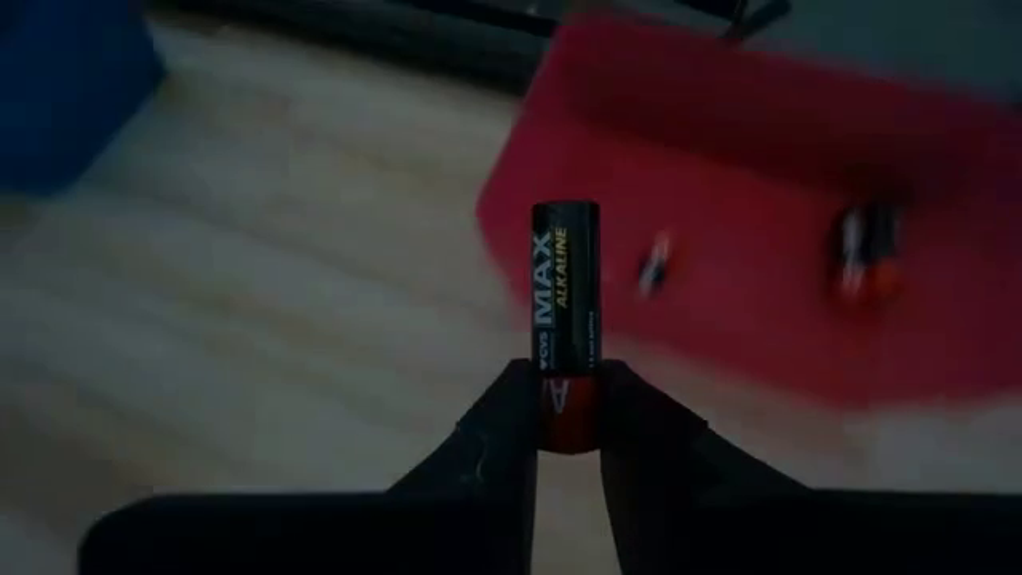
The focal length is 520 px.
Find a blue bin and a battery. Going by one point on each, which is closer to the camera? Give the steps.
Blue bin: at (80, 61), depth: about 25.4 cm
Battery: at (566, 221), depth: about 9.8 cm
Depths: 9.8 < 25.4
Closer: battery
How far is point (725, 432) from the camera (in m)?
0.210
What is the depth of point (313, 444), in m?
0.213
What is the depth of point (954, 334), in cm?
21.9
